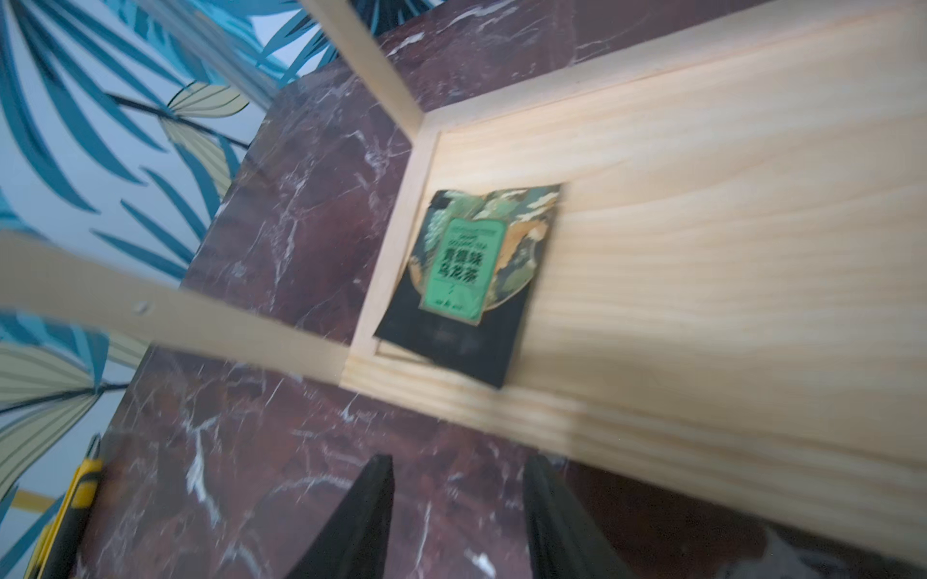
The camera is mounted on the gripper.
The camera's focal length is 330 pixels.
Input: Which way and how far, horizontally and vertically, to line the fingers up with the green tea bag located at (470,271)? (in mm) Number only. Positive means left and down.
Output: (-6, -22)
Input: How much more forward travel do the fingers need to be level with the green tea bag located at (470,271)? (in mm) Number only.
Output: 84
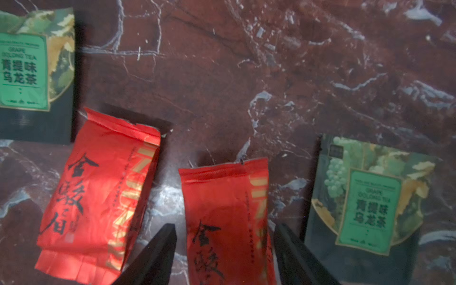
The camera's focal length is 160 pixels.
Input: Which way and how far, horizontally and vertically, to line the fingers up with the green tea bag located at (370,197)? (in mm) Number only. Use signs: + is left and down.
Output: (-100, -7)
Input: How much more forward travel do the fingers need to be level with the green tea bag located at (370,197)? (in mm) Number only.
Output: 20
